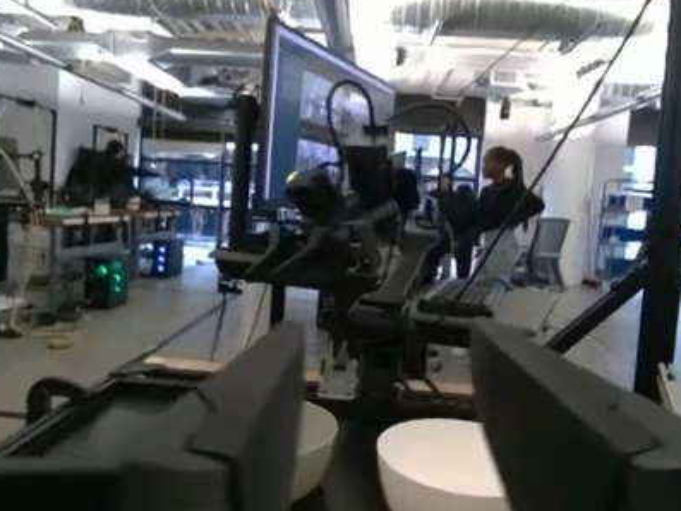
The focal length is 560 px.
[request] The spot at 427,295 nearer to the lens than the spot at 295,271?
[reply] no
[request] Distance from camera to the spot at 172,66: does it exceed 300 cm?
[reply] yes
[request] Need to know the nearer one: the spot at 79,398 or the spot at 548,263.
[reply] the spot at 79,398
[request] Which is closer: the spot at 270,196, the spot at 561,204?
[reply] the spot at 270,196
